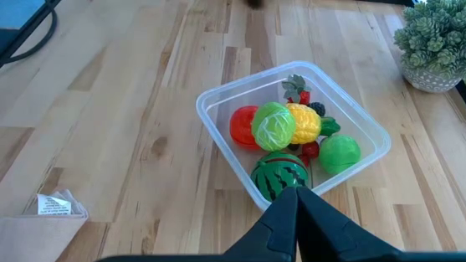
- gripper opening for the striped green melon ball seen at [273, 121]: 1.8 inches.
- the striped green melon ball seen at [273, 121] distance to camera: 11.2 inches.
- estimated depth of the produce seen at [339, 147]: 12.8 inches.
